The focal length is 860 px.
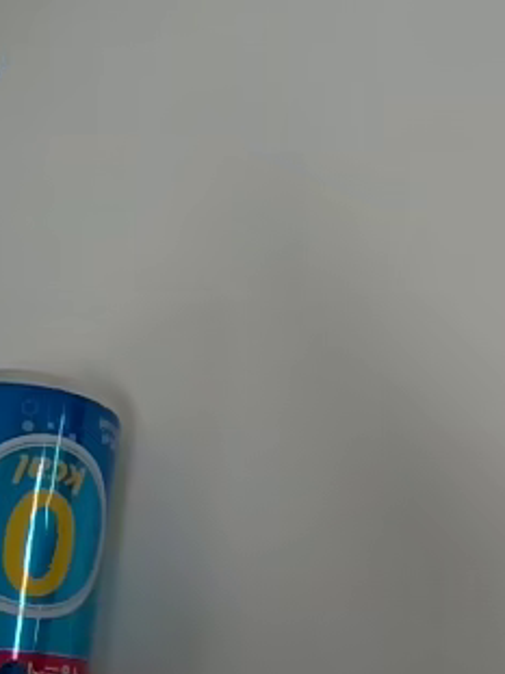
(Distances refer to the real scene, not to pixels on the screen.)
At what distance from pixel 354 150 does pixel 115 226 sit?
0.09 meters

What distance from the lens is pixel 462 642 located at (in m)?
0.24

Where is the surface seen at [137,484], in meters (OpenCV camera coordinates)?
(-0.038, 0.050, 0.288)

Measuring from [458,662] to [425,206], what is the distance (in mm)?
156

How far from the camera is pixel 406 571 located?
0.819 ft

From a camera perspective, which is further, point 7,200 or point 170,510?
point 7,200

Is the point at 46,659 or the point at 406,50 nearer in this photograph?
the point at 46,659

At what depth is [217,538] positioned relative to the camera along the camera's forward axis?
27.2cm

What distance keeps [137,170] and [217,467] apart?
0.422ft

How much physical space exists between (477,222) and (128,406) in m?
0.14

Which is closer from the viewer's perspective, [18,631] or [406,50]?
[18,631]

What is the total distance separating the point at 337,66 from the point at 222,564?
0.20 m

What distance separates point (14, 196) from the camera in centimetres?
35.8

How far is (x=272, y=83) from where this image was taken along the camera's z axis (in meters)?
0.35

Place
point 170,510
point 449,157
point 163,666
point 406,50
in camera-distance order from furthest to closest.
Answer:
point 406,50 → point 449,157 → point 170,510 → point 163,666

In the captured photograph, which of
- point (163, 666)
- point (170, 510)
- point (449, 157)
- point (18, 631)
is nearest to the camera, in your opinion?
point (18, 631)

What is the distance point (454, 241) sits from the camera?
0.29 metres

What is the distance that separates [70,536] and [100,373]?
3.05 inches

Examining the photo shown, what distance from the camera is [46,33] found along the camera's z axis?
392mm

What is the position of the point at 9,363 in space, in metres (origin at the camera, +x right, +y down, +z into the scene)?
(-0.088, 0.010, 0.323)

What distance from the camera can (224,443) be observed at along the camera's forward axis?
0.937 feet

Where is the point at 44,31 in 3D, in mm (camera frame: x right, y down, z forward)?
(-88, -130, 394)

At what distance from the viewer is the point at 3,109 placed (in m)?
0.38
